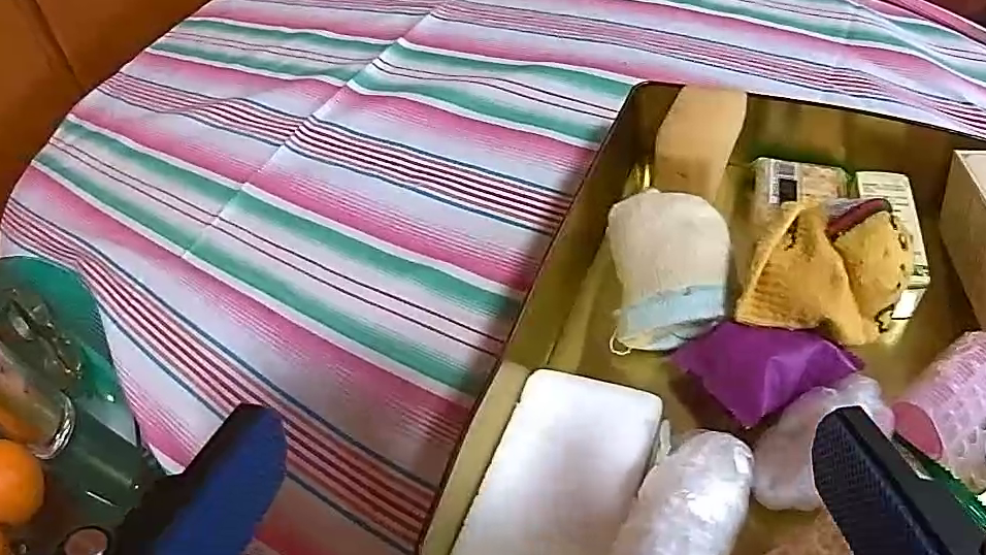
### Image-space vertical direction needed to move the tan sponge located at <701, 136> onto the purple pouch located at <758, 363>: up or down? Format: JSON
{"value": "down"}

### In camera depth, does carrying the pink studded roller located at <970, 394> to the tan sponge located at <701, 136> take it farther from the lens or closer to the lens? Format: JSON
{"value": "farther"}

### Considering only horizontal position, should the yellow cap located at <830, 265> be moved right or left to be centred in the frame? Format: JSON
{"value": "left"}

